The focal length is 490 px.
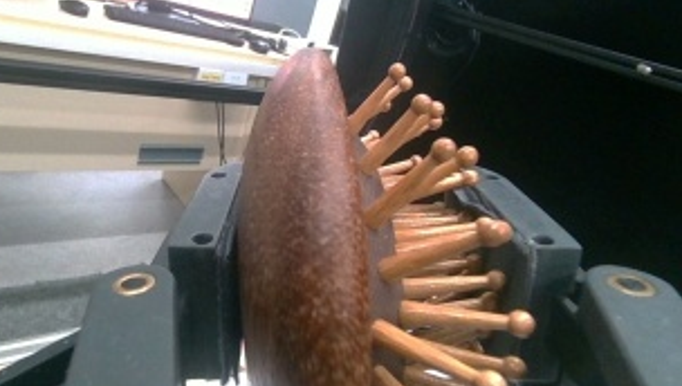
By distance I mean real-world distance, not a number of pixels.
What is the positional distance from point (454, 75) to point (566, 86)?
34.5cm

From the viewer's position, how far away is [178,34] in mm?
1443

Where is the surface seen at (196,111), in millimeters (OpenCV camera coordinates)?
(-454, -256, 1481)

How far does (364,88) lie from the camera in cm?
146.0

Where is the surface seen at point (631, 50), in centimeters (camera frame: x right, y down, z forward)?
(62.8, -31.1, 109.7)

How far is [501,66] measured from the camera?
137.6cm

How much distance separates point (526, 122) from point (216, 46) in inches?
36.85

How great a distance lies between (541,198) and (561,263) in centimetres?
132.6

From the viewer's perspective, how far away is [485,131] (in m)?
1.436

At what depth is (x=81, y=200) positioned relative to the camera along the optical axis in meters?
1.785

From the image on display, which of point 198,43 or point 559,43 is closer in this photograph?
point 559,43

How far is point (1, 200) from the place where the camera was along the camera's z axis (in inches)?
63.86

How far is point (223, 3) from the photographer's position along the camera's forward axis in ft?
5.541

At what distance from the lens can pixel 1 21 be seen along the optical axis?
1024 mm

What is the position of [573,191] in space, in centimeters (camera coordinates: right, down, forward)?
(56.8, -0.4, 124.9)

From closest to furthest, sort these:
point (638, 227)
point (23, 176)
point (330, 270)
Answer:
point (330, 270), point (638, 227), point (23, 176)

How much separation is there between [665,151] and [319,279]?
1224mm

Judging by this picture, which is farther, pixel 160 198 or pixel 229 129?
pixel 160 198

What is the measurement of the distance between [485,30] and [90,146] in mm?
1143

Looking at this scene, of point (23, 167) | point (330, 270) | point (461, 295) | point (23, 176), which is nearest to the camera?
point (330, 270)

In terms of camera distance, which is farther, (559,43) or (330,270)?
(559,43)

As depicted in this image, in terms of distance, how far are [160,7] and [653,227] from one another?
1531 mm

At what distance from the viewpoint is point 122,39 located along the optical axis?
3.991ft
